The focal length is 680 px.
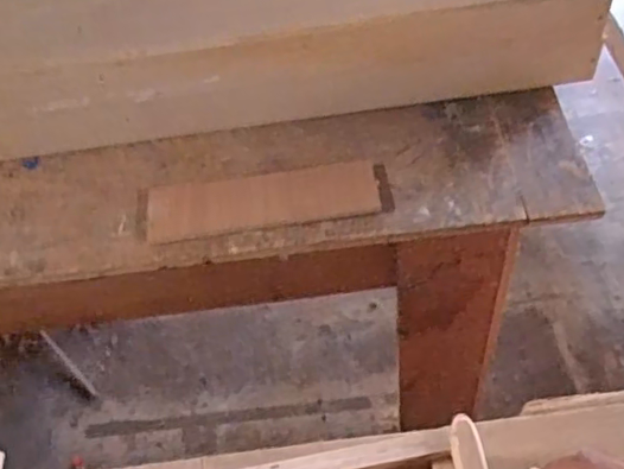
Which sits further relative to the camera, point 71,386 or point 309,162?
point 71,386

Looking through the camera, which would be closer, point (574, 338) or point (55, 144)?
point (55, 144)

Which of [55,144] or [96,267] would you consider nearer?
[96,267]

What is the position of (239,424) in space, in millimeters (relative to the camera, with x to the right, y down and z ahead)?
(-146, 381, 1361)

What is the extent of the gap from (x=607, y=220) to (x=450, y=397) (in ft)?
2.326

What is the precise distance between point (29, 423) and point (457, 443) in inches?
42.94

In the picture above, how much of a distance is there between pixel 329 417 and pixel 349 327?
21.8cm

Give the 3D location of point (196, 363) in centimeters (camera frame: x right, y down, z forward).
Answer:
(-24.9, 27.9, 146.3)

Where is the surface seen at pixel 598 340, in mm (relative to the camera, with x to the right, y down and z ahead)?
(606, 223, 1431)

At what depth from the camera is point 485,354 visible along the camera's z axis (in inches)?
43.47

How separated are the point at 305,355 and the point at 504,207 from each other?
0.757m

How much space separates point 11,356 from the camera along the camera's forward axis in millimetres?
1409

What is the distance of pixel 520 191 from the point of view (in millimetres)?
796

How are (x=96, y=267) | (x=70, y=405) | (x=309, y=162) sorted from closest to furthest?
(x=96, y=267)
(x=309, y=162)
(x=70, y=405)

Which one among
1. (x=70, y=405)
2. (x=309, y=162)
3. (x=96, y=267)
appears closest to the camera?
(x=96, y=267)

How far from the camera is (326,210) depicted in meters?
0.796

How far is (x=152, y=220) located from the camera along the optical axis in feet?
2.610

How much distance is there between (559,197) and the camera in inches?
30.99

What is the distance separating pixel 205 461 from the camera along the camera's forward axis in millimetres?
615

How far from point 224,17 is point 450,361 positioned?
0.651m

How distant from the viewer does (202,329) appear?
1.501 m

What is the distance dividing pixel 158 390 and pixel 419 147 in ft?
2.806

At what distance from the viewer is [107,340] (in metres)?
1.470
